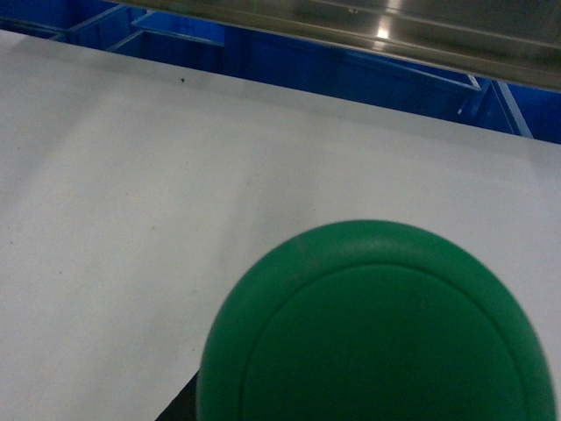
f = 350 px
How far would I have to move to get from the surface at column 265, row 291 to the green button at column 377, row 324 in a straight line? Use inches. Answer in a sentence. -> The vector from the surface at column 265, row 291 to the green button at column 377, row 324 has a length of 0.8 in.
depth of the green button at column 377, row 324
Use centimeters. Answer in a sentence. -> The range from the camera to the green button at column 377, row 324 is 6.3 cm.
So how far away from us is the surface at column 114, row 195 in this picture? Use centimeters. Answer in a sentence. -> In camera coordinates, the surface at column 114, row 195 has a depth of 29.8 cm.
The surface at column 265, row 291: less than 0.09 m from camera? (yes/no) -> Yes
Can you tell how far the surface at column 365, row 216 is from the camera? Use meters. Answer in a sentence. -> From the viewpoint of this photo, the surface at column 365, row 216 is 0.309 m away.
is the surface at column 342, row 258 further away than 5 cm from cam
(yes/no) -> Yes
